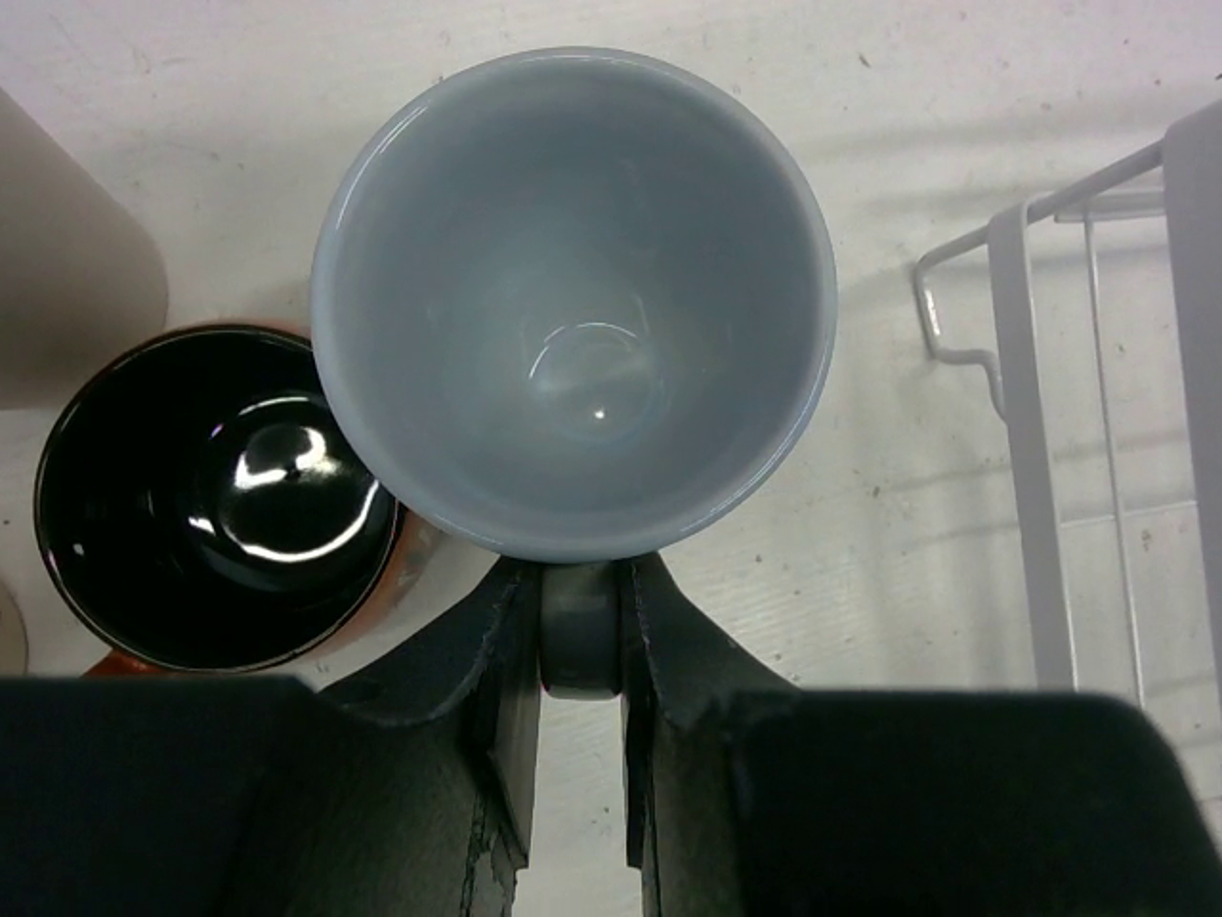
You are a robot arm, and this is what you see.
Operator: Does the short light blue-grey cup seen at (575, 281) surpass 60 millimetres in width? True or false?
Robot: True
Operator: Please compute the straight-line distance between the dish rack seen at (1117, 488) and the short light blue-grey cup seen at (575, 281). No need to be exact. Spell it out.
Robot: Two hundred nine millimetres
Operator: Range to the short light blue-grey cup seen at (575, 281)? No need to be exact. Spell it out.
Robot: One hundred fifty-two millimetres
